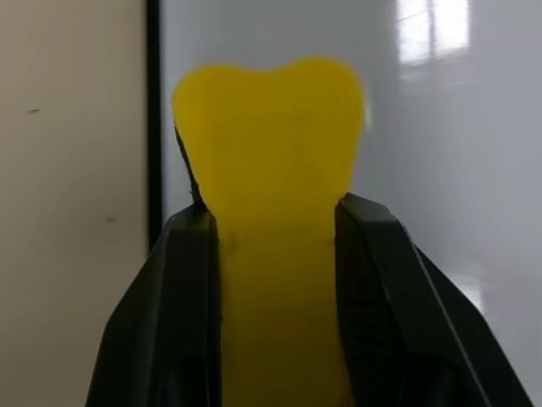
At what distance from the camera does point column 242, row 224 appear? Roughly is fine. About 4 inches
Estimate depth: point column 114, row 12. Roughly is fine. About 5 inches
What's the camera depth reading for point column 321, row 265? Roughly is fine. About 4 inches
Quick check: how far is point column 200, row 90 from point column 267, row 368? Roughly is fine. About 2 inches
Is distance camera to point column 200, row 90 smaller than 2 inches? No
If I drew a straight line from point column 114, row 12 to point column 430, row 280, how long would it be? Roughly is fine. About 4 inches
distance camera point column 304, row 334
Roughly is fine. About 4 inches
